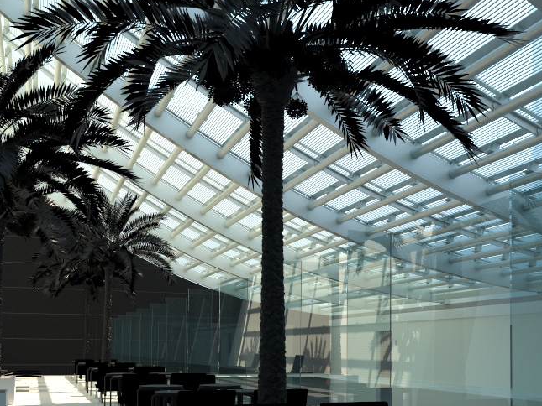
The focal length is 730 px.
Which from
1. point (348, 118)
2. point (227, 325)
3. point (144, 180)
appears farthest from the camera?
point (144, 180)

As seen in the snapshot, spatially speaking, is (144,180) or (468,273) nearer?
(468,273)

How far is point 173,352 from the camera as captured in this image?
18.2 meters

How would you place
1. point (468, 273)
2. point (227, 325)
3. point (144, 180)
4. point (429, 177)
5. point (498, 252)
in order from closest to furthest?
point (498, 252)
point (468, 273)
point (227, 325)
point (429, 177)
point (144, 180)

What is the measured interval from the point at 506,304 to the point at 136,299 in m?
33.1

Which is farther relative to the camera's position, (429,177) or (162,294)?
(162,294)

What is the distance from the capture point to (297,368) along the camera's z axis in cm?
1023

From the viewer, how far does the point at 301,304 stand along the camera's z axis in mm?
10430

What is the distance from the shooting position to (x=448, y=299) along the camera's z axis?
6.64 m

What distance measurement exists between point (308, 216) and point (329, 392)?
11.8 m

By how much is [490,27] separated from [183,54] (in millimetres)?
3373

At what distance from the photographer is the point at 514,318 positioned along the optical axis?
4.90 meters

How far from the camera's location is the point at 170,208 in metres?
27.5

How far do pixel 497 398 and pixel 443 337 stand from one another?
0.99 meters

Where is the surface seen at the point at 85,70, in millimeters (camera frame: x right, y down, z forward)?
(-4677, -3278, 19672)

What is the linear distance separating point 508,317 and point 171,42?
427 cm

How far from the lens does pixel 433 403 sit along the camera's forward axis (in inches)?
264

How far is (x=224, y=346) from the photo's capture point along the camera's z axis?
42.2 ft

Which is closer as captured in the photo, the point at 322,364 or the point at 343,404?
the point at 343,404

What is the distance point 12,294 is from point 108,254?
479 inches

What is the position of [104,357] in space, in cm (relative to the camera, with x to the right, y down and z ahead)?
(-580, 539, 2542)

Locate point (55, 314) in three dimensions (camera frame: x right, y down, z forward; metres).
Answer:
(-10.50, 5.46, 36.17)

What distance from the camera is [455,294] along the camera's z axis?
6526mm
